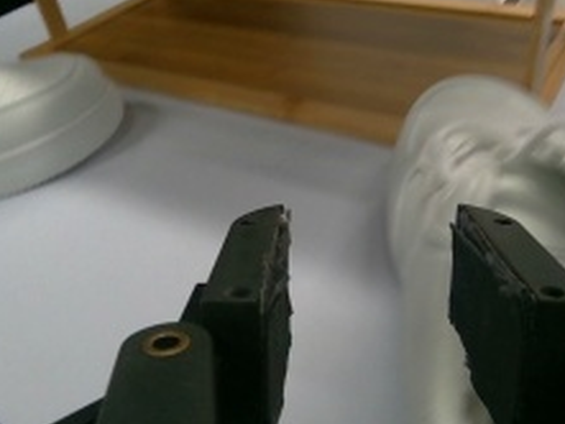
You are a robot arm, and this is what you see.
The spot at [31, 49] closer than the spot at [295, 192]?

no

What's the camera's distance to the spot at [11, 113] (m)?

0.360

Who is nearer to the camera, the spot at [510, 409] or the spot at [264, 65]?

spot at [510, 409]

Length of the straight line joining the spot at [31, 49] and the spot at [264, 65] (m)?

0.243

